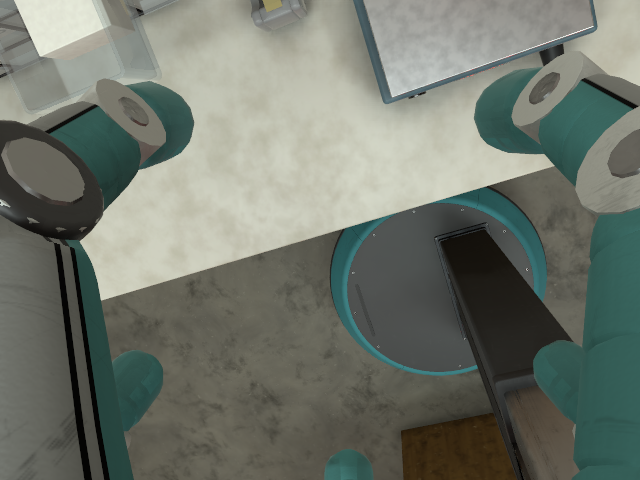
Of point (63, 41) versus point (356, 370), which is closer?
point (63, 41)

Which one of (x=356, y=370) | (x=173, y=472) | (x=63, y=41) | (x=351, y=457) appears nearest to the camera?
(x=351, y=457)

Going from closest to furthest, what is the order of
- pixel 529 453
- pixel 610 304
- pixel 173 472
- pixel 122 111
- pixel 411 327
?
pixel 610 304
pixel 122 111
pixel 529 453
pixel 411 327
pixel 173 472

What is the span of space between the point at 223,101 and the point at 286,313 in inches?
44.05

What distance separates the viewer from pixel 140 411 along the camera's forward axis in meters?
0.142

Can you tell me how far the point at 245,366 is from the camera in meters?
1.726

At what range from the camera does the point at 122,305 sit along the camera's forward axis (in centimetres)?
172.0

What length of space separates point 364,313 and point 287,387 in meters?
0.588

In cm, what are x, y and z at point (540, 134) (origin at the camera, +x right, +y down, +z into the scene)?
(4.0, -1.9, 8.4)

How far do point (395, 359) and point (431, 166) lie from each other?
86.9 centimetres

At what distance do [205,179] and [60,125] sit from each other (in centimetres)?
59.3

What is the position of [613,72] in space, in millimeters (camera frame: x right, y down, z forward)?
(344, -197, 545)

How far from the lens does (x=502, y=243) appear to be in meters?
1.211

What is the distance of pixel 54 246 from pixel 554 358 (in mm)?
139

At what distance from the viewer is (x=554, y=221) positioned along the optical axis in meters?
1.430

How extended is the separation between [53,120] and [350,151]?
55.4cm

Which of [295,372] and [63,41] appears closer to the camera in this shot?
[63,41]

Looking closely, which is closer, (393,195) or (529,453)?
(529,453)

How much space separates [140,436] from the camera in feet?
6.192

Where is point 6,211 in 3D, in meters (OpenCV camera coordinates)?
(-0.036, -0.003, 0.053)

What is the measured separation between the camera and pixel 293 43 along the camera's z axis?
1.909ft

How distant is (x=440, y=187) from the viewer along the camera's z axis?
0.609 metres

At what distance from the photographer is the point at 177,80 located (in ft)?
2.014
